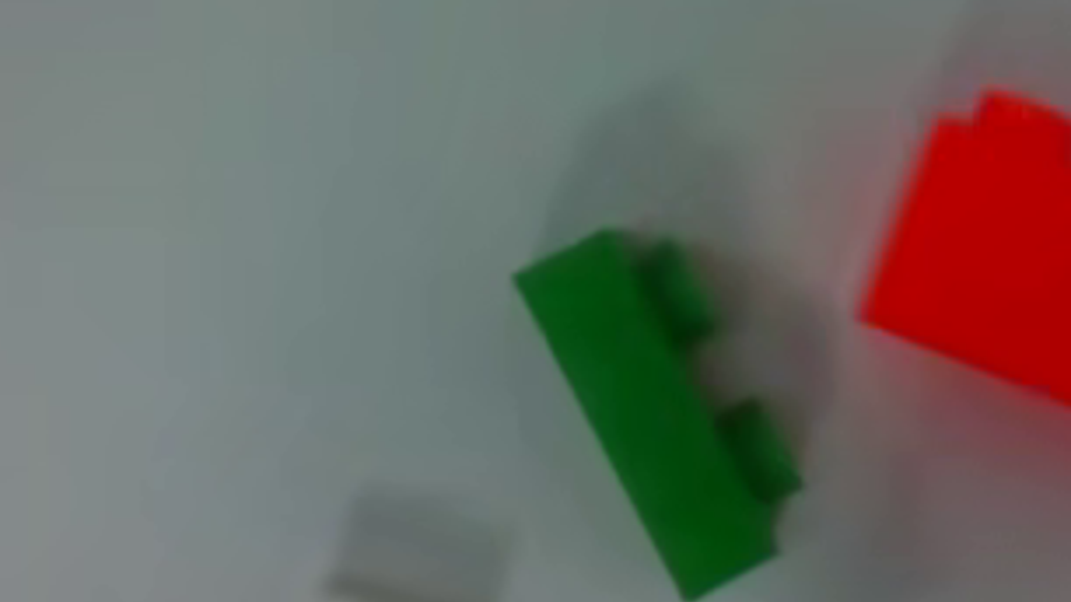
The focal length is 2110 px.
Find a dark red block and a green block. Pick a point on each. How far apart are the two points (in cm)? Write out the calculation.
Dark red block: at (1027, 271), depth ≈ 18.5 cm
Green block: at (621, 313), depth ≈ 18.5 cm
Offset across the image ≈ 3.6 cm
Depth offset = 18.5 − 18.5 = 0.0 cm
Straight-line distance = √(offset across the image² + depth offset²) = √(3.6² + 0.0²) = 3.6 cm
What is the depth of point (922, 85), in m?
0.197
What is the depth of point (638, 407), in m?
0.184
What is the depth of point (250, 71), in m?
0.200
